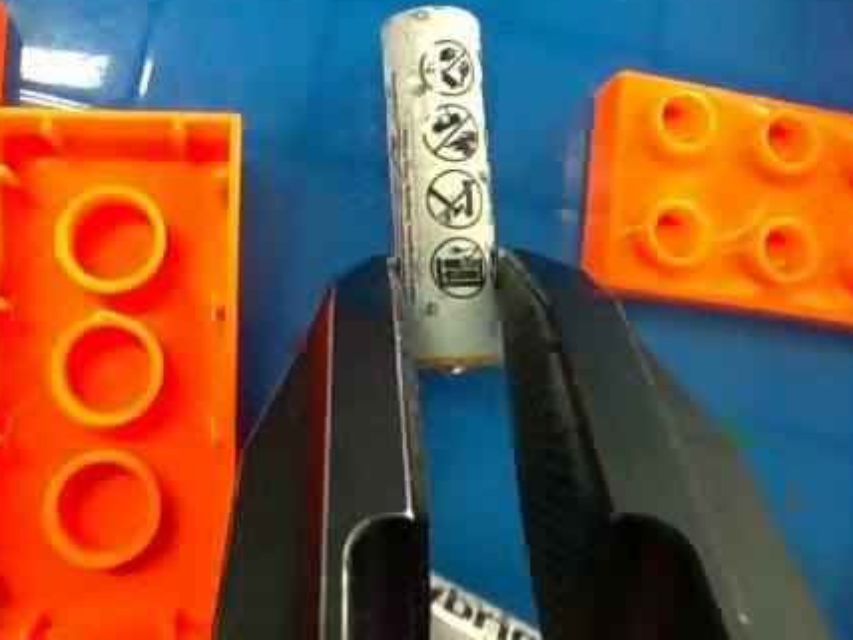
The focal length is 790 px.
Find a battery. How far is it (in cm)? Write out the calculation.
Pixel: (439, 136)
Endpoints: (429, 6), (453, 370)
Size in pixels = sqrt((453 - 429)^2 + (370 - 6)^2) = 365 px
Real size ≈ 5.0 cm
Depth = focal length * real size / size in pixels = 790 * 5.0 / 365 = 10.8 cm
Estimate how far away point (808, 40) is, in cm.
14.2
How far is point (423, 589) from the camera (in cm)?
6.1
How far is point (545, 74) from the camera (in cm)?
13.1
